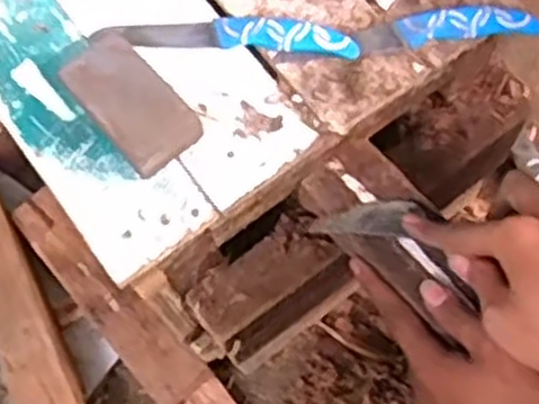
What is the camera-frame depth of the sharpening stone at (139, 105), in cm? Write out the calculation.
Edges: (85, 48), (177, 157)
True size across the view ≈ 9.1 cm
Size in pixels = √((177 − 85)² + (157 − 48)²) = 143 px
Focal length ≈ 860 px
Distance from the camera = focal length × true size / size in pixels = 860 × 9.1 / 143 = 54.7 cm
